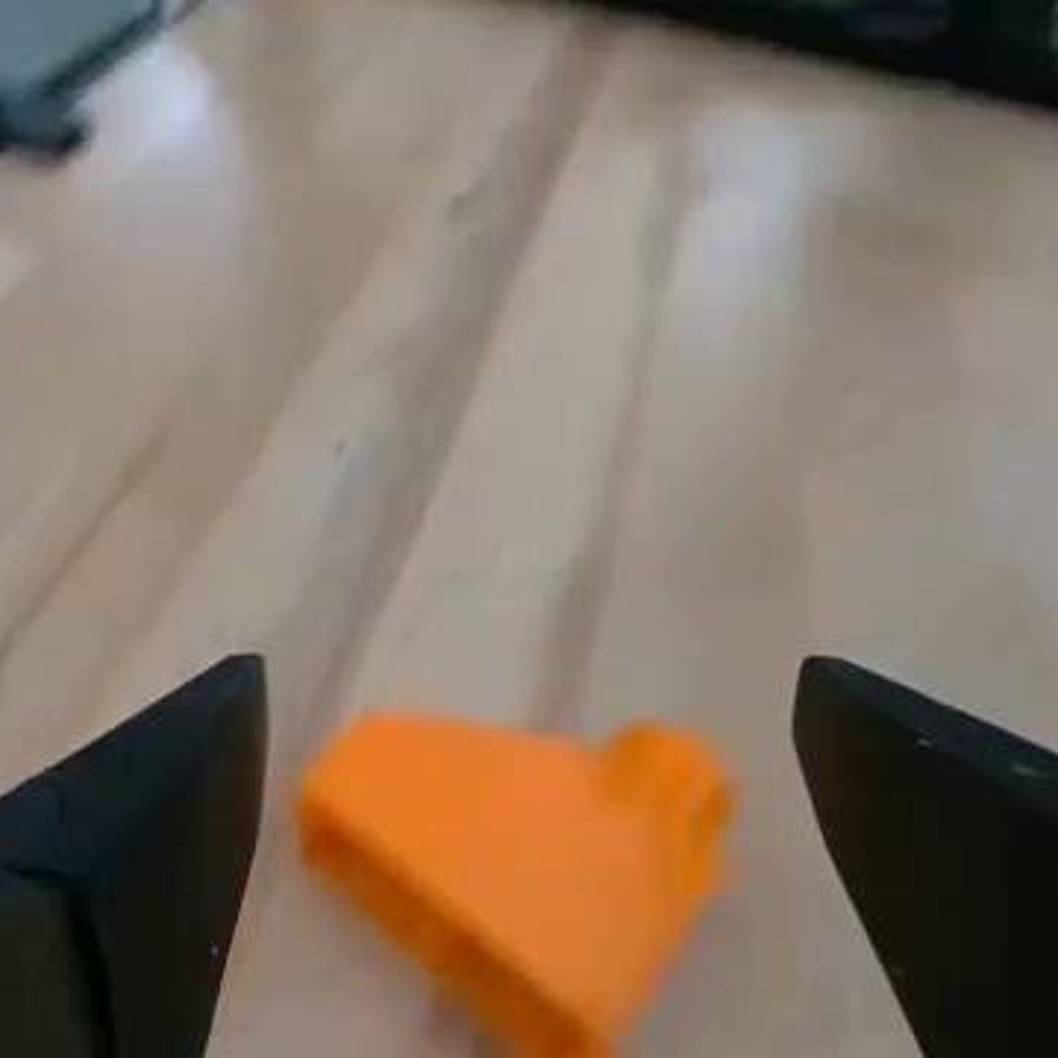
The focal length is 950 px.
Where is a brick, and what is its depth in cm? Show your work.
Location: (518, 862)
Opposite edges: (318, 878), (708, 895)
Span in pixels = sqrt((708 - 318)**2 + (895 - 878)**2) = 390 px
True span ~ 7.0 cm
Depth = focal length * true span / span in pixels = 950 * 7.0 / 390 = 17.1 cm
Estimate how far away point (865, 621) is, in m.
0.233
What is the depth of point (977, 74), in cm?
44.9
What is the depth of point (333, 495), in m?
0.242
